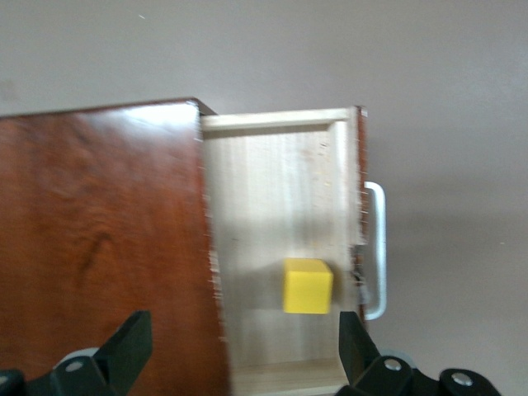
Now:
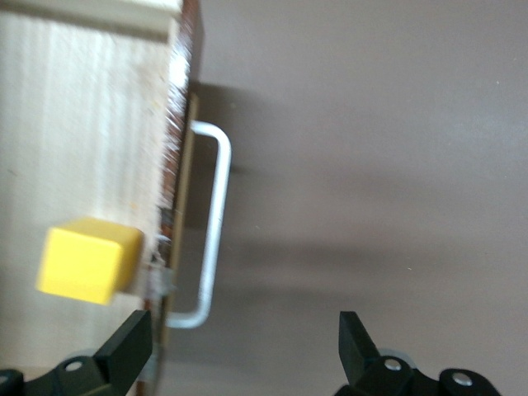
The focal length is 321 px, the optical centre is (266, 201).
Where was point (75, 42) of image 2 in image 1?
[261, 145]
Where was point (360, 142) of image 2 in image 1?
[445, 152]
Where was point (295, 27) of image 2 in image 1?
[377, 78]
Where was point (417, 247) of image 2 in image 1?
[507, 223]
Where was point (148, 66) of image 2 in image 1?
[309, 148]
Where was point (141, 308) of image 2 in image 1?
[354, 310]
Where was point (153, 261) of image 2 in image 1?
[358, 279]
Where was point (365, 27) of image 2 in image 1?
[431, 64]
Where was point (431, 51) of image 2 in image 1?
[489, 67]
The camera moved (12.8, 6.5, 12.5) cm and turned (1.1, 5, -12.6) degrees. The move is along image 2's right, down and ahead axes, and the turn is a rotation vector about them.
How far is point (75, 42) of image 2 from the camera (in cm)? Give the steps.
Match in image 1: (261, 145)
Lens distortion: small
Corrected for the turn = (261, 145) rotated by (-1.1, -5, 12.6) degrees = (245, 148)
Parallax in x = 245 − 75 = 170 px
Pixels from centre = 245 − 266 = -21 px
Depth = (focal length × move right − pixels from centre × move ahead) / parallax = (321 × 12.8 − (-21) × 12.5) / 170 = (4108.8 − (-262.5)) / 170 = 4371.3 / 170 = 25.7 cm
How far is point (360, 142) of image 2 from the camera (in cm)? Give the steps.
Match in image 1: (445, 152)
Lens distortion: small
Corrected for the turn = (445, 152) rotated by (-1.1, -5, 12.6) degrees = (415, 196)
Parallax in x = 415 − 360 = 55 px
Pixels from centre = 415 − 266 = 149 px
Depth = (focal length × move right − pixels from centre × move ahead) / parallax = (321 × 12.8 − 149 × 12.5) / 55 = (4108.8 − 1862.5) / 55 = 2246.3 / 55 = 40.8 cm
